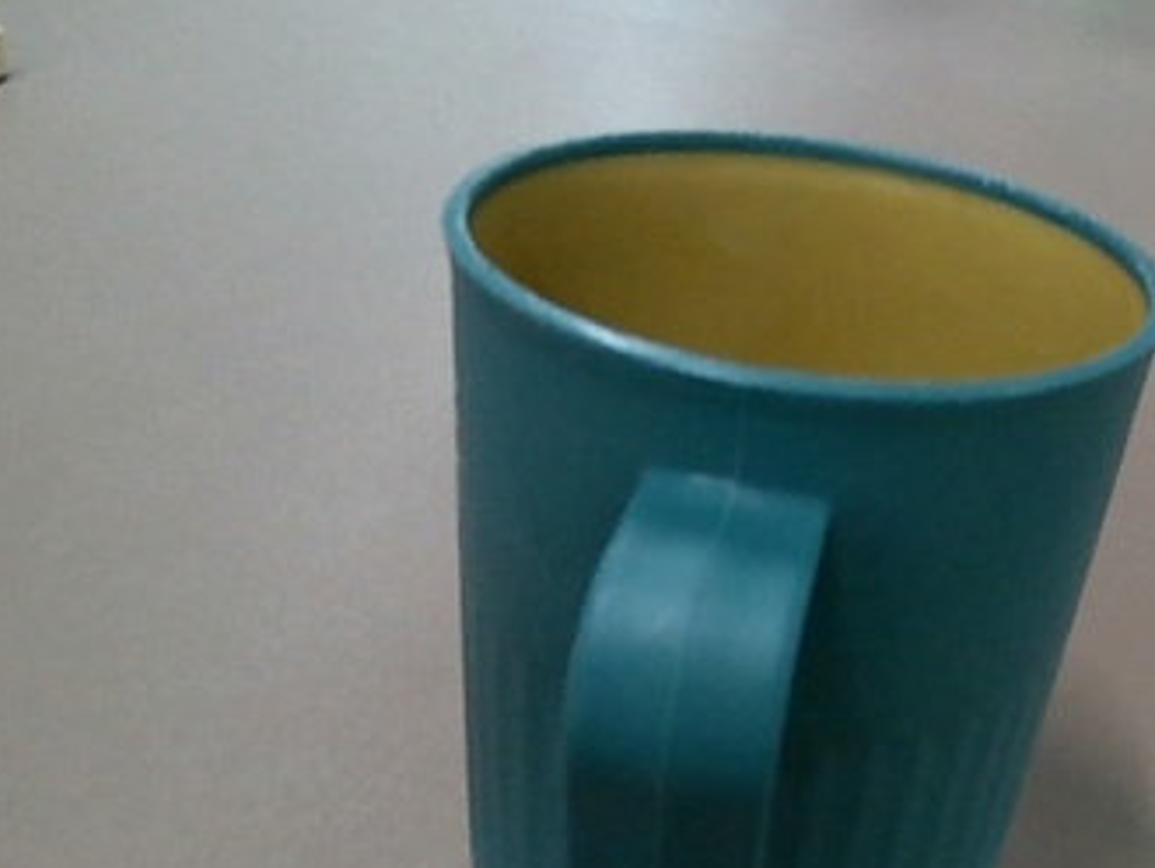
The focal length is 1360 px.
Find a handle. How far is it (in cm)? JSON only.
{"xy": [687, 635], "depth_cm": 11.2}
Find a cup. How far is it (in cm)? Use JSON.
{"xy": [799, 393], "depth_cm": 12.0}
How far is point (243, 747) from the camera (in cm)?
20.8
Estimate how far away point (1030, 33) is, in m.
0.819
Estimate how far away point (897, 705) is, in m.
0.141
